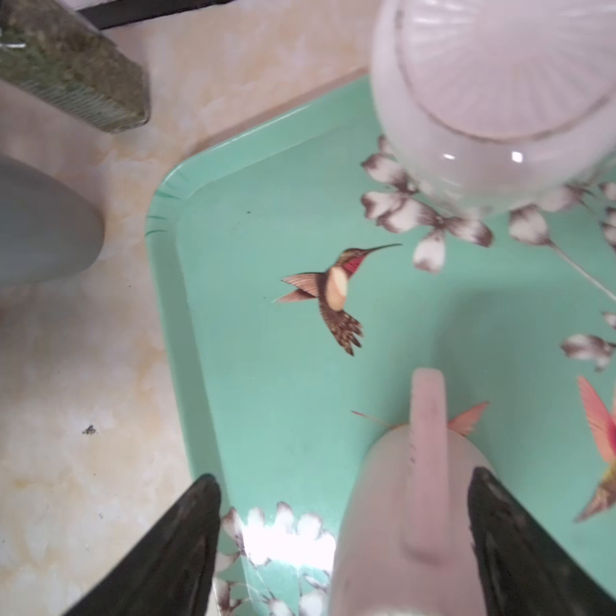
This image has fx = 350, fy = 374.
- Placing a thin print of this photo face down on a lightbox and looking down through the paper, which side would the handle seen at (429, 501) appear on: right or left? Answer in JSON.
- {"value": "left"}
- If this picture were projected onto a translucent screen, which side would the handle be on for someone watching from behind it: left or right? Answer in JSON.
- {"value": "left"}
